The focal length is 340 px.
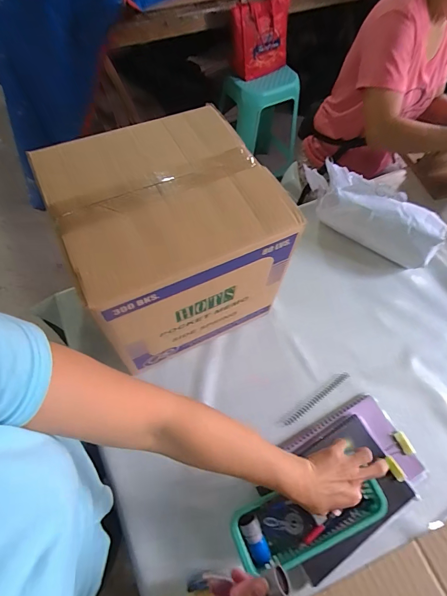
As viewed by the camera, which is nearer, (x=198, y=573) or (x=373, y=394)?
(x=198, y=573)

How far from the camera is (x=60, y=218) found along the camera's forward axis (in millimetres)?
435

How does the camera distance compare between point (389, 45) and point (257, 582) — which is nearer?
point (257, 582)

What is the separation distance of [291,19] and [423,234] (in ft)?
6.711

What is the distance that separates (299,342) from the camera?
2.390ft

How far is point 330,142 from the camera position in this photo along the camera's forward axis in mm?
1190

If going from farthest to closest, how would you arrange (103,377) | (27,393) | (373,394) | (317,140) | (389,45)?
(317,140), (389,45), (373,394), (103,377), (27,393)

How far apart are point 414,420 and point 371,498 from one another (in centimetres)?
19.8

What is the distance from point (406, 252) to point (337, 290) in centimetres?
17.4

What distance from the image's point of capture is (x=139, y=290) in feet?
1.320

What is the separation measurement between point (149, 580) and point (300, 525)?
0.794 feet

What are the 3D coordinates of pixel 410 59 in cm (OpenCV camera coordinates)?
(46.0, -58.9, 83.5)

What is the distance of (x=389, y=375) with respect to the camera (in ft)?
2.292

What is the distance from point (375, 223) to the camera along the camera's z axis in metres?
0.762

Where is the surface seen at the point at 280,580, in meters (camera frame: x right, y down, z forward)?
(0.060, 0.301, 0.361)

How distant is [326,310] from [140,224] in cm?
47.5

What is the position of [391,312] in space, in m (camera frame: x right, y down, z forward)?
(0.377, 0.032, 0.760)

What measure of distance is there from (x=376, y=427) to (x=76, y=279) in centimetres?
56.6

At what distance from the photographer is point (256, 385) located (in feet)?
2.227

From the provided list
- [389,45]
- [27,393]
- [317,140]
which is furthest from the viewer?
[317,140]

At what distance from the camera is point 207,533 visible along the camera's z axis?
53.6cm

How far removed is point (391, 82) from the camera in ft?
2.906
